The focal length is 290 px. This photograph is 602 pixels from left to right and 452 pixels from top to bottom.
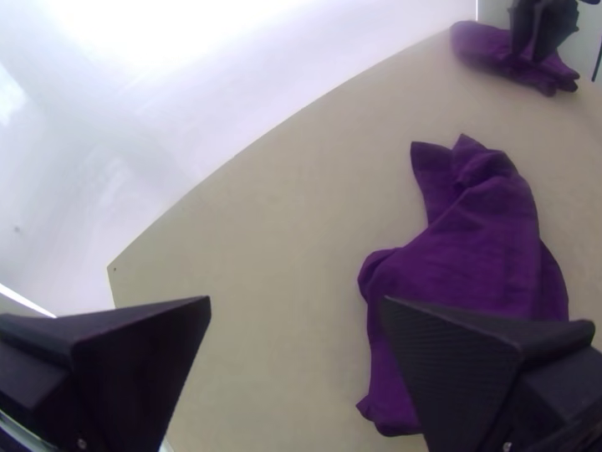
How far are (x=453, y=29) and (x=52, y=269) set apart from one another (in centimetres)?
120.3

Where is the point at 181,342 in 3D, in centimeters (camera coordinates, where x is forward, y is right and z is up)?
(8.1, -3.8, -3.7)

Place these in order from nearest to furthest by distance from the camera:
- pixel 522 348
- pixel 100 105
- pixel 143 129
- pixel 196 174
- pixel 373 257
1. pixel 522 348
2. pixel 373 257
3. pixel 100 105
4. pixel 143 129
5. pixel 196 174

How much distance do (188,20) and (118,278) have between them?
517mm

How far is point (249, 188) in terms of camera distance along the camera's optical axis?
0.48 meters

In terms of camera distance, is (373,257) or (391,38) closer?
(373,257)

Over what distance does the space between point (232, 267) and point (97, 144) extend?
388 mm

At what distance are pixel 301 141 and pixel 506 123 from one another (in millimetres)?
386

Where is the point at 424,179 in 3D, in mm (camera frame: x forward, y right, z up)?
(386, 178, 67)

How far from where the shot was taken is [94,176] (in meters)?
0.50

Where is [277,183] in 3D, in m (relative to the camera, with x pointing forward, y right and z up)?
(0.469, -0.039, 0.069)

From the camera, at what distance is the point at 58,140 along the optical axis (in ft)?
1.30

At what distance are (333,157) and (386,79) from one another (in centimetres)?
24.9

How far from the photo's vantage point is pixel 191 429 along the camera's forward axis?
30.0 cm

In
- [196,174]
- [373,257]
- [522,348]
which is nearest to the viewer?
[522,348]

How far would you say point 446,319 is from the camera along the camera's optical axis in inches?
2.57

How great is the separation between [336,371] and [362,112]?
433 millimetres

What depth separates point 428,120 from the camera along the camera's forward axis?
1.472 feet

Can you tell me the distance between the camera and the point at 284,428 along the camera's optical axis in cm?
28.0

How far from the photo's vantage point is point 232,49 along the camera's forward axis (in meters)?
0.51

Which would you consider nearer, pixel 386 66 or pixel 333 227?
pixel 333 227

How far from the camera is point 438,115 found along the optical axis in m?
0.45

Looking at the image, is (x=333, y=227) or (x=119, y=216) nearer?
(x=333, y=227)
